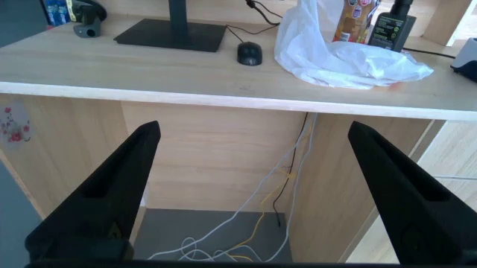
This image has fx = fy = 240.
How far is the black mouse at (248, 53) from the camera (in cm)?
49.0
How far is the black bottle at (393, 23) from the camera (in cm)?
46.6
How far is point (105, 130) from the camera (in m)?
0.782
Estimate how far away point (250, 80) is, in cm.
41.6
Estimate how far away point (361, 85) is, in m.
0.413
